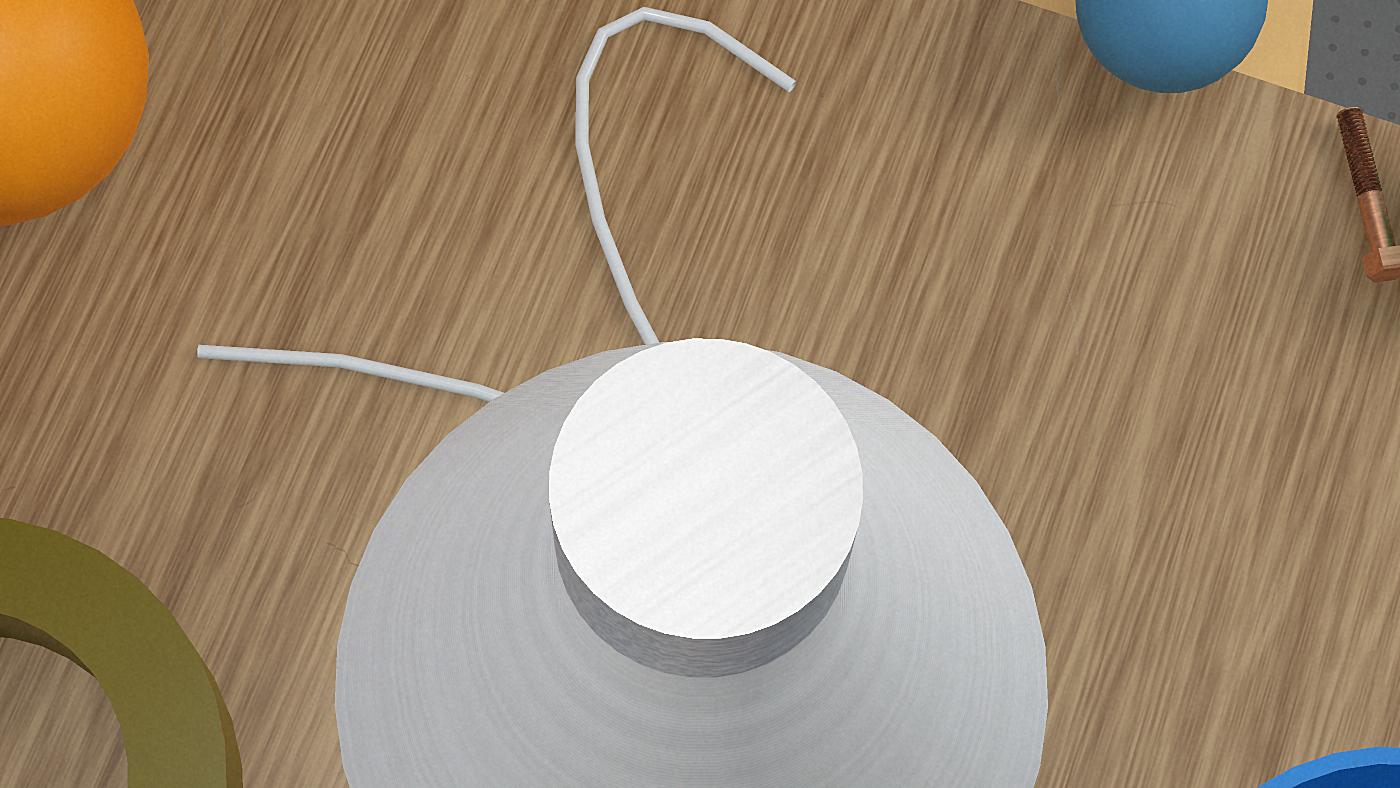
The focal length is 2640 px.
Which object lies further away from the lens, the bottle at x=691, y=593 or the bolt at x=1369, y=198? bolt
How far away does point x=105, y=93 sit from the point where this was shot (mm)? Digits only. 556
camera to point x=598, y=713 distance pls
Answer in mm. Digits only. 276
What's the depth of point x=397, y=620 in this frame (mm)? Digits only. 310
